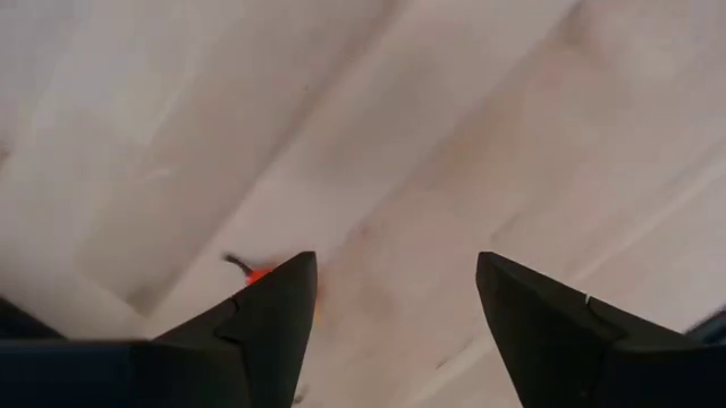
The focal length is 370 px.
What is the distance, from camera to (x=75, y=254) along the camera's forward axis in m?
0.18

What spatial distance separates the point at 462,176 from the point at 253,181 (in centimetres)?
9.2

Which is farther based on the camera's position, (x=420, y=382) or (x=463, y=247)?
(x=420, y=382)

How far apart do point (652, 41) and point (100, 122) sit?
0.23 m

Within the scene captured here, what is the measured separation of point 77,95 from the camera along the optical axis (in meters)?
0.15

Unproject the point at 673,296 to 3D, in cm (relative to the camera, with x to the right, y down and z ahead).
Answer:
(14.7, 4.2, 17.4)

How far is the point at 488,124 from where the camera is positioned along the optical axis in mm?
150

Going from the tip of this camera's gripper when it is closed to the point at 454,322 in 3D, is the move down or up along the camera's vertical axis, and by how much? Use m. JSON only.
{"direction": "down", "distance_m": 0.039}

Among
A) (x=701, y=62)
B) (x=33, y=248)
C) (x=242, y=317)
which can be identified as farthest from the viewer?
(x=33, y=248)

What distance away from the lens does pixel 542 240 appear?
0.17 meters

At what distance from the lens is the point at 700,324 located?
179 millimetres

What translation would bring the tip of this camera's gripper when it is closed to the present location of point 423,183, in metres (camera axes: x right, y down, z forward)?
(0.015, -0.030, 0.051)

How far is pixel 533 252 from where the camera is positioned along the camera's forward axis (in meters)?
0.17

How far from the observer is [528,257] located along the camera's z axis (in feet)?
0.56

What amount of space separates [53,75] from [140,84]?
0.119 feet

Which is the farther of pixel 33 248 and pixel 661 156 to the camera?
pixel 33 248

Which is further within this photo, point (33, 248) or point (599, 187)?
point (33, 248)

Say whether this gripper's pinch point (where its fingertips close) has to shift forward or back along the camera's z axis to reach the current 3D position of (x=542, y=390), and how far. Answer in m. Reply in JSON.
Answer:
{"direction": "back", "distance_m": 0.035}

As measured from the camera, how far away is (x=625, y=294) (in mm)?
175

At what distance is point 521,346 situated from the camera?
8.2 cm

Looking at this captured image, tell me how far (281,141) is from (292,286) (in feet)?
0.30

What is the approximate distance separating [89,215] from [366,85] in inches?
5.69

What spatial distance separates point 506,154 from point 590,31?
0.176ft

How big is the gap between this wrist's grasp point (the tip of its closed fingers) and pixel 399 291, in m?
0.07

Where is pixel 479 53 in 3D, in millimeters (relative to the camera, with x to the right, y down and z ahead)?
(44, -59, 141)

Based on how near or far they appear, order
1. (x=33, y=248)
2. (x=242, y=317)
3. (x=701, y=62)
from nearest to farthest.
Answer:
1. (x=242, y=317)
2. (x=701, y=62)
3. (x=33, y=248)

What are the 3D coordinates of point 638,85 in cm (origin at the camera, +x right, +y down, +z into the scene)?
(10.6, -4.8, 14.2)
